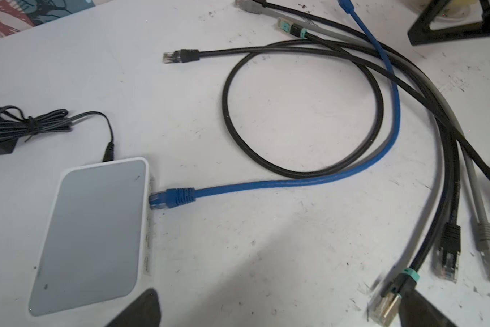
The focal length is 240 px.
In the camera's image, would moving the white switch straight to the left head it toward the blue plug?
no
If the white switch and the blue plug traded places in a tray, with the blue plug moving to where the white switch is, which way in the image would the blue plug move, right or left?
left
